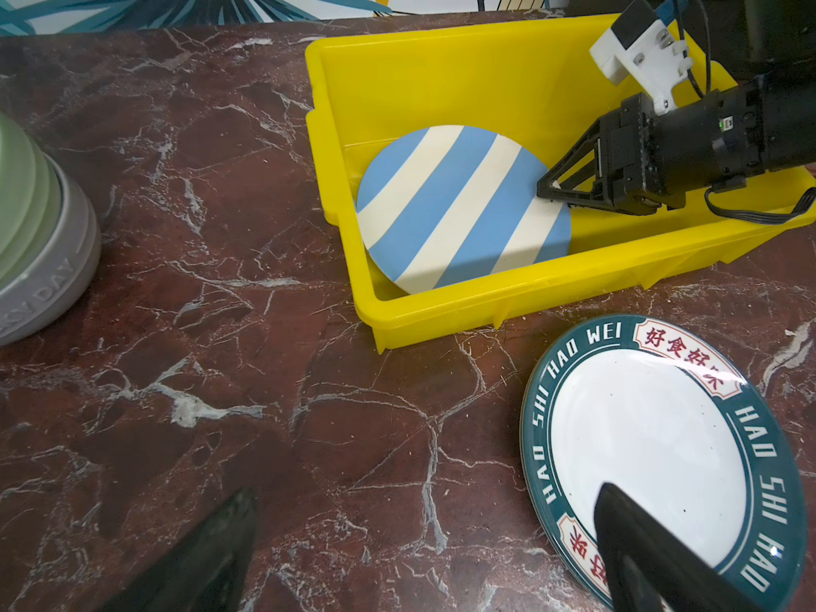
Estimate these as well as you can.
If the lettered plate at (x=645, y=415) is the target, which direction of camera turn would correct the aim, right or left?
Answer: right
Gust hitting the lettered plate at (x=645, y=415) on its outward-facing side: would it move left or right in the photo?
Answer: left
